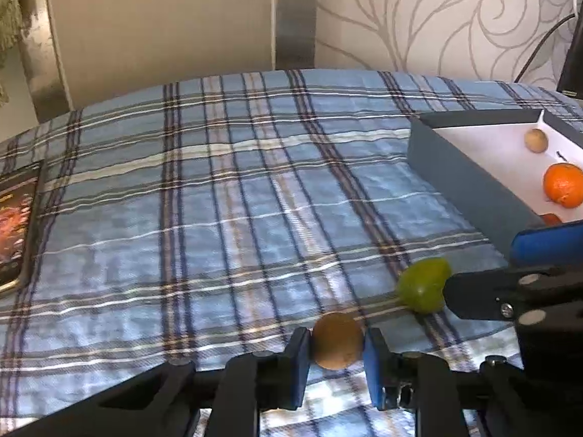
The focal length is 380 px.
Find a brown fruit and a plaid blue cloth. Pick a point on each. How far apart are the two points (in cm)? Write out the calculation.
Brown fruit: pixel (337, 343), depth ~ 14.8 cm
Plaid blue cloth: pixel (210, 215), depth ~ 23.4 cm
Gap in the image plane ~ 10.1 cm
Depth gap = 23.4 - 14.8 = 8.6 cm
Distance = sqrt(gap in the image plane**2 + depth gap**2) = sqrt(10.1**2 + 8.6**2) = 13.3 cm
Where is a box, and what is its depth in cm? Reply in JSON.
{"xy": [483, 172], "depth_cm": 21.6}
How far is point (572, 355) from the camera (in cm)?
7.1
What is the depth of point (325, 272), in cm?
20.6
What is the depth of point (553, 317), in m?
0.079
